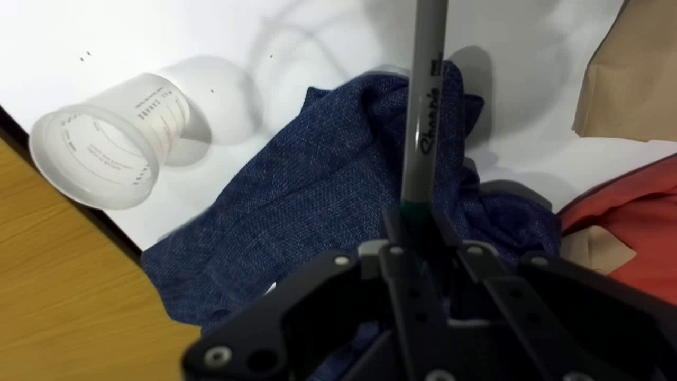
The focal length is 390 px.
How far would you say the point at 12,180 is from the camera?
0.457 m

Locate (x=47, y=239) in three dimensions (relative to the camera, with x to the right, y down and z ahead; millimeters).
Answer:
(-392, 64, 518)

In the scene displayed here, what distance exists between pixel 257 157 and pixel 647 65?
0.369 metres

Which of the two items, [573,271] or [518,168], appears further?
[518,168]

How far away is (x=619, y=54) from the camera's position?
340mm

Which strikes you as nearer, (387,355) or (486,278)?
(387,355)

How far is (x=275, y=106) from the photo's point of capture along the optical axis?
15.19 inches

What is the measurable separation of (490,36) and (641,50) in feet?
0.423

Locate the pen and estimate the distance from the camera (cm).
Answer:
(424,105), 14.7 cm

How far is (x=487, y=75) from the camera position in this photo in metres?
0.363

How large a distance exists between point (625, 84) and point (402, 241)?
339 mm

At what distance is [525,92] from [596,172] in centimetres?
13.5

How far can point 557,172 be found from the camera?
423 millimetres

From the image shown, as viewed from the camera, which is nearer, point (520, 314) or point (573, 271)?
point (520, 314)

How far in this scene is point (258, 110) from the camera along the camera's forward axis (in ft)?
1.276

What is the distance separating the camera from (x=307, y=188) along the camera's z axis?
0.369m

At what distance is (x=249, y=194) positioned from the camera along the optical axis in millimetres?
390

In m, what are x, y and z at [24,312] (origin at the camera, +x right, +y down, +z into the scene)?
(-0.510, 0.194, 0.625)
